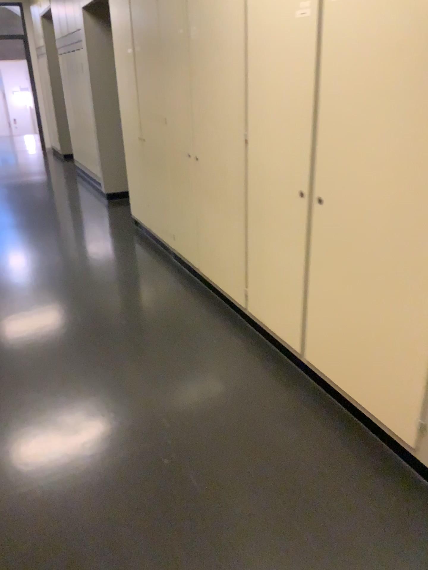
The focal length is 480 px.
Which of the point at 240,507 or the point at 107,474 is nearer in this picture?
the point at 240,507

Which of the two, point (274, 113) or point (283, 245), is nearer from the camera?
point (274, 113)

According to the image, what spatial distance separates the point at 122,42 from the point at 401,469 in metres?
3.87

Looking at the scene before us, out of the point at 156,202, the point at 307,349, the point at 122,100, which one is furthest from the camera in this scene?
the point at 122,100

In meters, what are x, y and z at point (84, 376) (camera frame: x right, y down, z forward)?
(-0.68, 0.52, 2.53)

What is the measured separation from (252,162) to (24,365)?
166 cm

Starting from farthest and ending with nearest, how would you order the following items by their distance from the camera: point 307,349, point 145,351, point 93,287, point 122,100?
point 122,100 > point 93,287 > point 145,351 > point 307,349

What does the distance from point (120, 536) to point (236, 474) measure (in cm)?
49

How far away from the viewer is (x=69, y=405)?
2.31m

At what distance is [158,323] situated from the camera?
3041 millimetres

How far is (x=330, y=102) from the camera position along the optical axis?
1831mm

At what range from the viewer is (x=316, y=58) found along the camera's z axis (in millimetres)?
1854

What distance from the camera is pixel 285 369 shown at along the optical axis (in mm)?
2523

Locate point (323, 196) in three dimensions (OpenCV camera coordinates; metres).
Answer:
(0.46, -0.34, 1.98)

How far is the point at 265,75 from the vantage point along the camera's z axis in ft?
7.20

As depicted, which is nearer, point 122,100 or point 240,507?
point 240,507

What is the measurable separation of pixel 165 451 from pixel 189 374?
0.57m

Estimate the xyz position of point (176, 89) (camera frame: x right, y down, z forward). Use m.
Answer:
(-0.25, -1.28, 3.22)

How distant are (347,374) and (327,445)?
0.31 metres

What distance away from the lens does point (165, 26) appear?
3188 millimetres

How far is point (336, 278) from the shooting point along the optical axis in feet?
6.57

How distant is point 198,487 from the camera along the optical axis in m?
1.82

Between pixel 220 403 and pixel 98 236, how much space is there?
9.16ft
